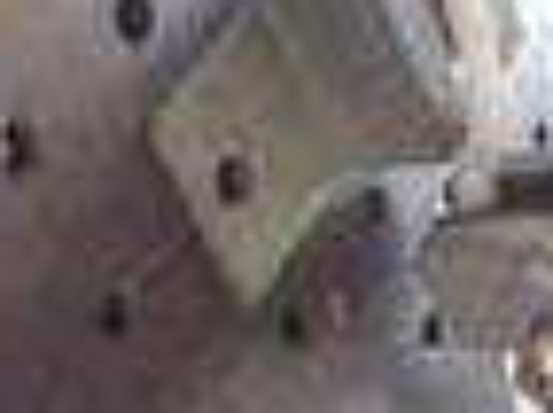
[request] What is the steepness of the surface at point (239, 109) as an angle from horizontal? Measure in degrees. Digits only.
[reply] 1
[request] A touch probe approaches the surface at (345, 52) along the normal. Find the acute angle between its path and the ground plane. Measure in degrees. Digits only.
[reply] 1
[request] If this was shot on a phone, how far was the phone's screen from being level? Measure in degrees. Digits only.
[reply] 35
